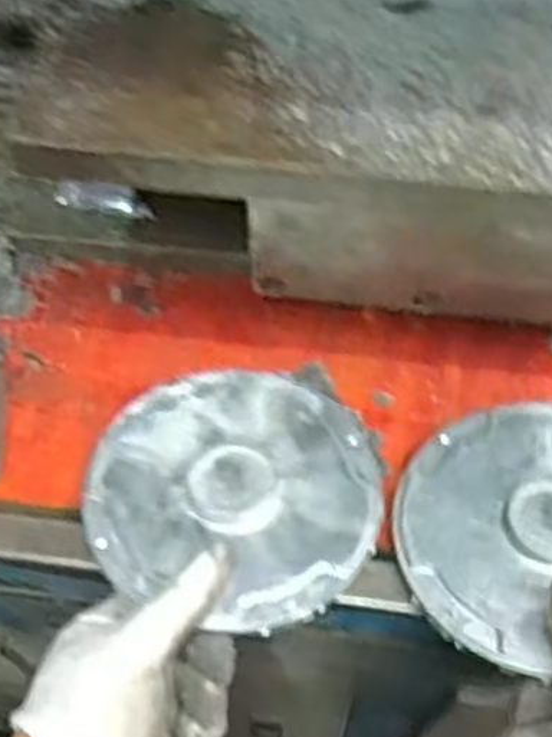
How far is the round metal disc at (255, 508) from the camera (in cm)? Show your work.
Endpoints: (81, 502), (385, 502)
Actual size ~ 14.4 cm
Size in pixels = 385 - 81 = 304 px
Focal length ~ 940 px
Depth = focal length * actual size / size in pixels = 940 * 14.4 / 304 = 44.5 cm
